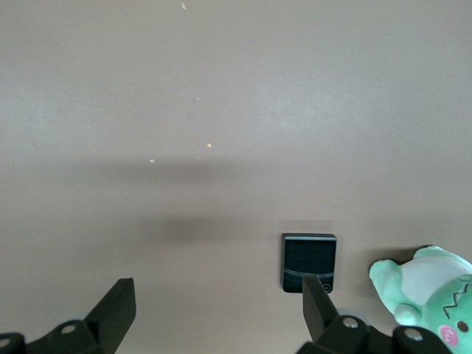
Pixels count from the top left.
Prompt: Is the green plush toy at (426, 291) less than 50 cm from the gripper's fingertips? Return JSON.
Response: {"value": true}

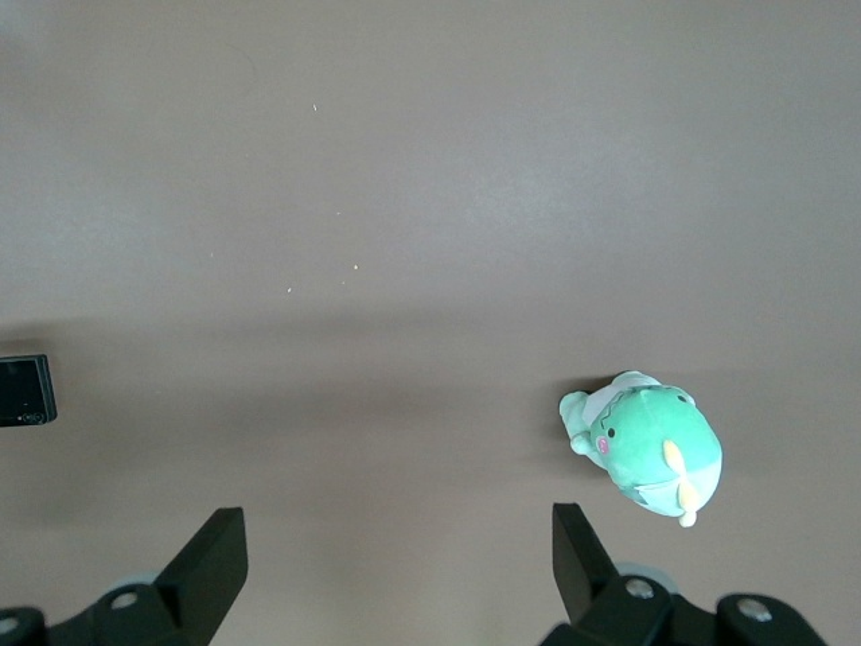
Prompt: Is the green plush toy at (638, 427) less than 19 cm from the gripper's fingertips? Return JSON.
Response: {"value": false}

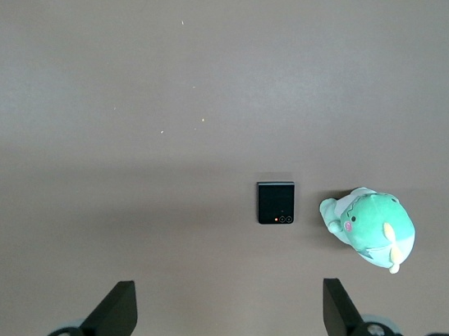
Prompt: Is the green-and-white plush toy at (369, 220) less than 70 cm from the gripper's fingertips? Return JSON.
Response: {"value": true}

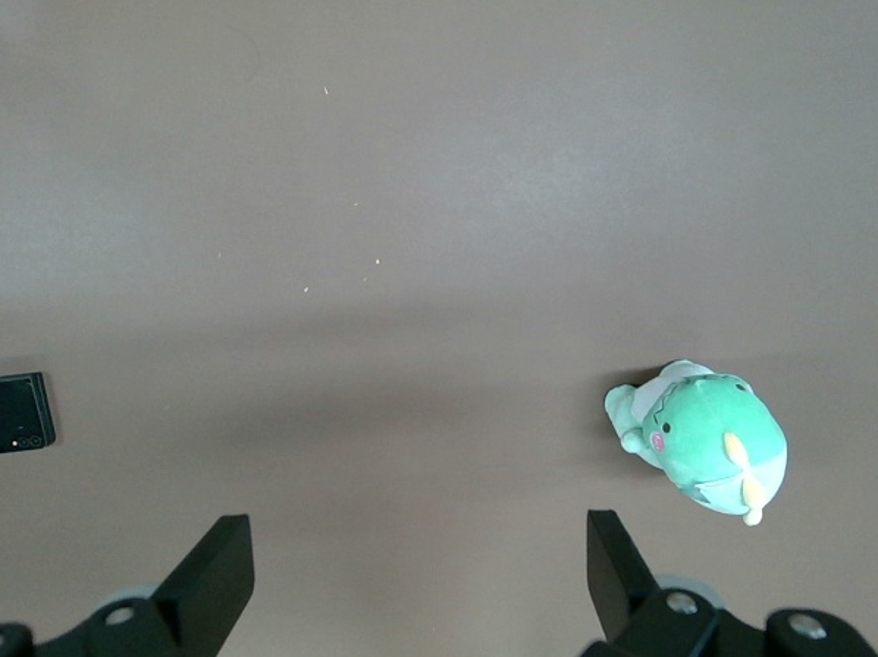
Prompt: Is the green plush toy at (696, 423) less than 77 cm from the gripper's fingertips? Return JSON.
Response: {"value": true}

